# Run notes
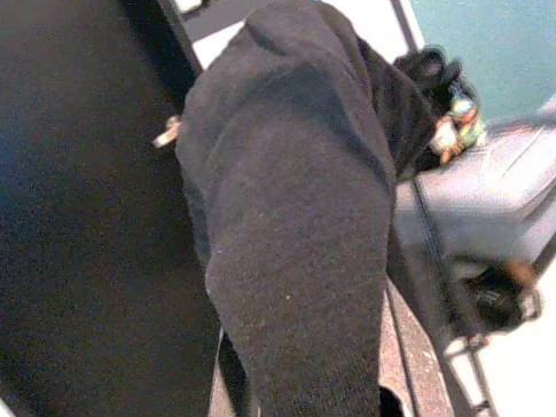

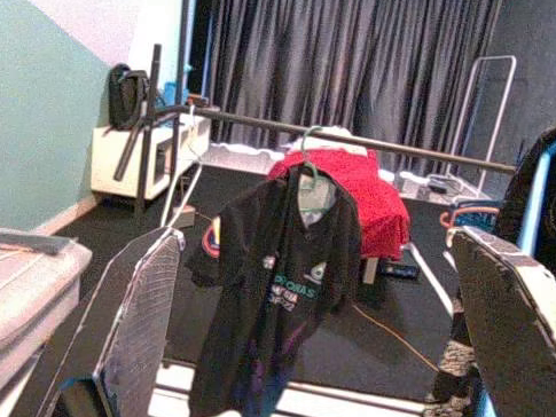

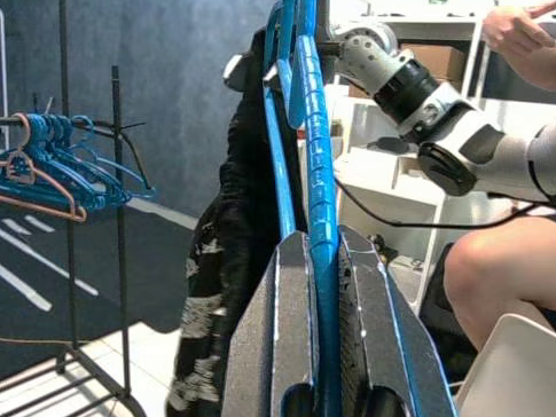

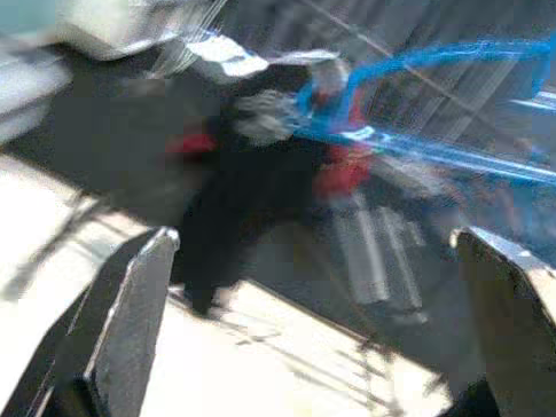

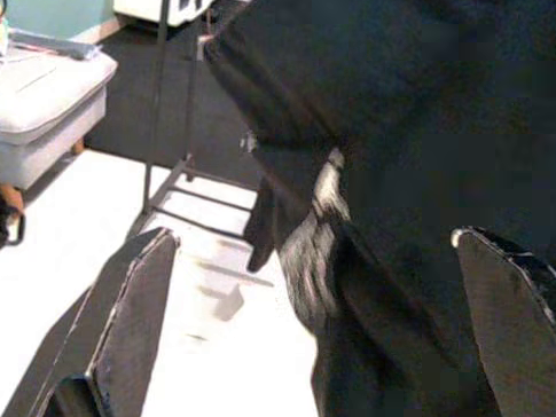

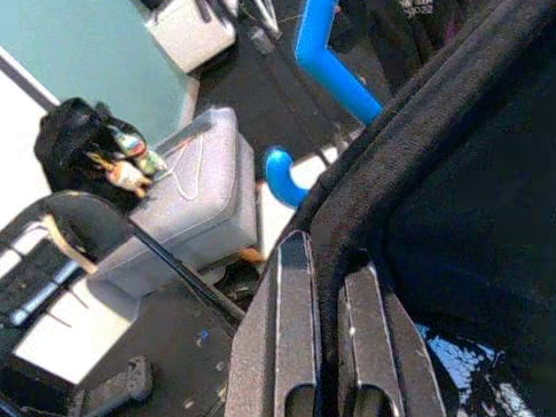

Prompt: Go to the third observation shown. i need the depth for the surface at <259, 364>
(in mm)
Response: 69 millimeters

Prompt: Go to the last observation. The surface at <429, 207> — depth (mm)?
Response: 100 millimeters

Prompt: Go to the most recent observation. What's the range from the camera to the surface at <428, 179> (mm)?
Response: 95 millimeters

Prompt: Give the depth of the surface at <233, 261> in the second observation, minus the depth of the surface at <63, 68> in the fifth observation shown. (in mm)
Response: -206 millimeters

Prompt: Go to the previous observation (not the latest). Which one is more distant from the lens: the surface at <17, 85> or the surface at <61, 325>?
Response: the surface at <17, 85>

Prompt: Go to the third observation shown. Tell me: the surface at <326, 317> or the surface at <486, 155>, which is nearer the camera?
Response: the surface at <326, 317>

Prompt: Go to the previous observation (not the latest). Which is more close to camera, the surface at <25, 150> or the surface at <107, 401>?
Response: the surface at <107, 401>

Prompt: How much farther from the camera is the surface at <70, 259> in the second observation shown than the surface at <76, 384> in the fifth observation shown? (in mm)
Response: 1236 millimeters

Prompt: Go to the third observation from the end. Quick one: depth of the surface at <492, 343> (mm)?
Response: 92 millimeters

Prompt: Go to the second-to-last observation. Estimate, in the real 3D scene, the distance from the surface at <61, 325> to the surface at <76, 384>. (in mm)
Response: 13 millimeters

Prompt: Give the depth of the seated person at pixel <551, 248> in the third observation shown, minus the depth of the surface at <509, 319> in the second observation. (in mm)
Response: 656 millimeters

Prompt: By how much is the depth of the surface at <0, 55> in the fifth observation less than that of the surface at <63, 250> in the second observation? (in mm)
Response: 172 millimeters

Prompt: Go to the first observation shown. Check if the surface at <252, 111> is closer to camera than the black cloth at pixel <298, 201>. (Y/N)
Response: N

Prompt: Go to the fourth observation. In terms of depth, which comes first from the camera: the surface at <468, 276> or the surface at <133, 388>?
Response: the surface at <133, 388>

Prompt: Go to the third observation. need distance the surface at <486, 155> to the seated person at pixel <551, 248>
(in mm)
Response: 463 millimeters

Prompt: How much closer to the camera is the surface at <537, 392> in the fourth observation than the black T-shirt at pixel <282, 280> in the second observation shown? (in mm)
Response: 926 millimeters

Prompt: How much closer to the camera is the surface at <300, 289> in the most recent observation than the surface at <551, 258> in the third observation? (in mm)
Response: 659 millimeters

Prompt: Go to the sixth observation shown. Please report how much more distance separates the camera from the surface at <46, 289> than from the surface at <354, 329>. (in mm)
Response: 776 millimeters

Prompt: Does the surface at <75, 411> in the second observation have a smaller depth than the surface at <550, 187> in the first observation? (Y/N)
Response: Y

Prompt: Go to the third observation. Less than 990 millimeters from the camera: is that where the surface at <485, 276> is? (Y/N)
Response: Y

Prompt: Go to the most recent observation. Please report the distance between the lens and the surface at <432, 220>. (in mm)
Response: 101 millimeters

